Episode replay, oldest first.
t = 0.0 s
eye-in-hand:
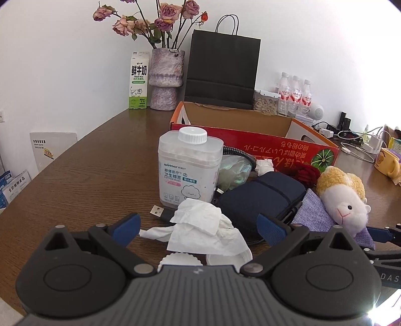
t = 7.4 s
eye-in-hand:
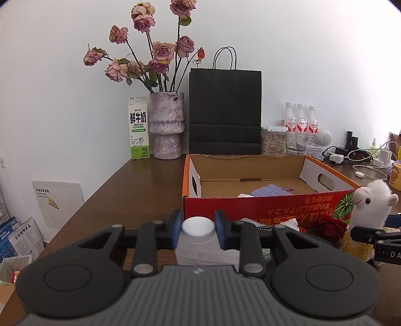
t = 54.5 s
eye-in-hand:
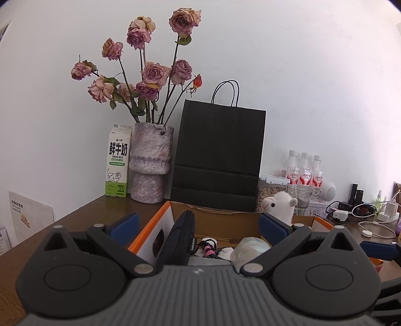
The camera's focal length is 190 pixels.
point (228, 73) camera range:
24.7 inches.
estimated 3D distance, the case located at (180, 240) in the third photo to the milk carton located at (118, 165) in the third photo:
16.9 inches.
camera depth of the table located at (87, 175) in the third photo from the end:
10.0 inches.
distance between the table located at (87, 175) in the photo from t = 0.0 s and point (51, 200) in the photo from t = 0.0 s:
3.0 inches.
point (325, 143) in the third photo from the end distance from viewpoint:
13.4 inches.
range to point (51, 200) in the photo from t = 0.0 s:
7.5 inches.
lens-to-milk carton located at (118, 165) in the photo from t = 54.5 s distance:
21.9 inches.
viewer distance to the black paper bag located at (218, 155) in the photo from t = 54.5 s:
21.4 inches.
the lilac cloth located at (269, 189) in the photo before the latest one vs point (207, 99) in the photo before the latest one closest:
The lilac cloth located at (269, 189) in the photo before the latest one.
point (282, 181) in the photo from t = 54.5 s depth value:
21.5 inches.
